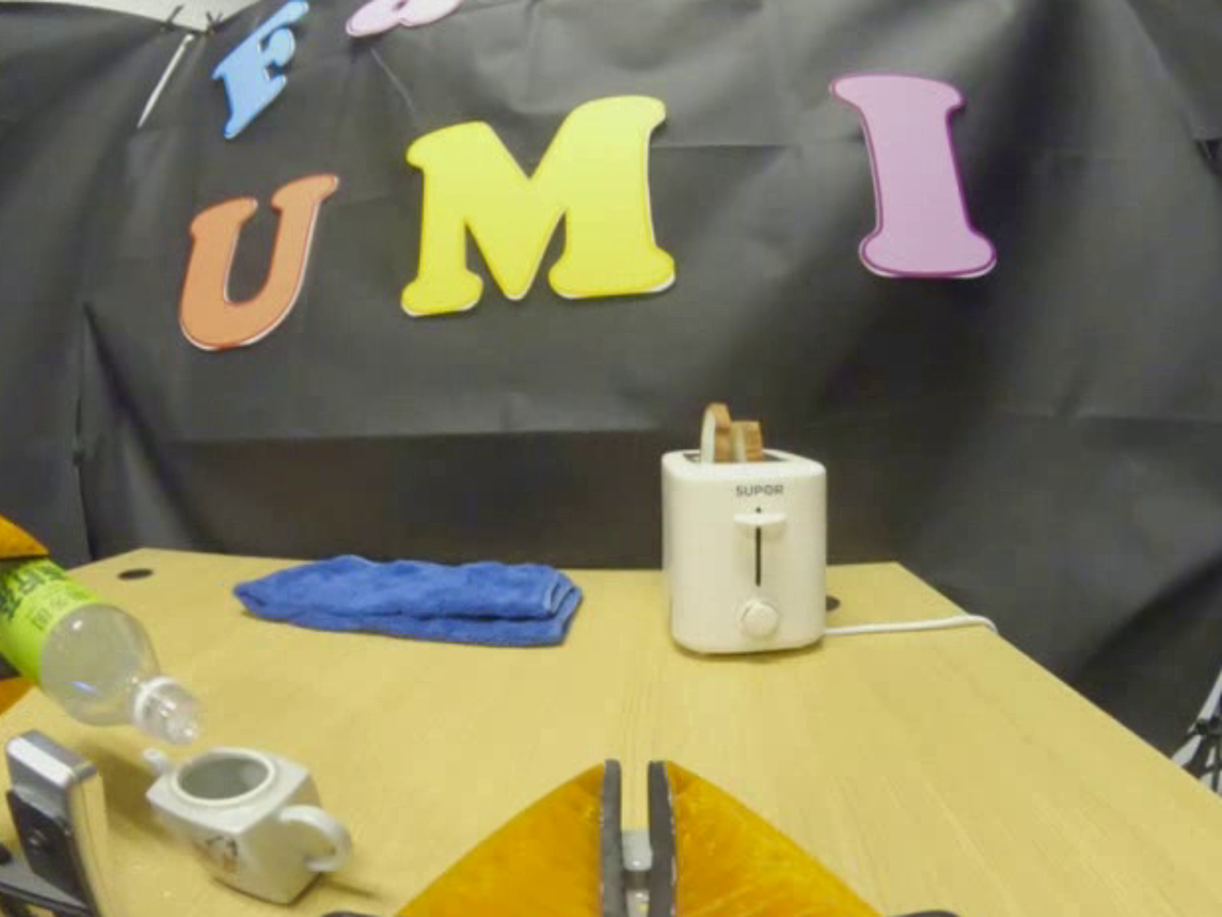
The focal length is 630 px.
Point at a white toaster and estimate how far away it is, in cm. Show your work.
Position in the image: (745, 508)
Edge pixels: (664, 550), (824, 550)
Apparent span = 824 - 664 = 160 px
True span ≈ 12.7 cm
Depth = focal length × true span / apparent span = 630 × 12.7 / 160 = 50.0 cm
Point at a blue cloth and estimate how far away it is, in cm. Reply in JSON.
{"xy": [482, 601], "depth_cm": 55.6}
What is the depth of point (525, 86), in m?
0.691
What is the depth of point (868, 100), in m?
0.573
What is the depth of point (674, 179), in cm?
66.8
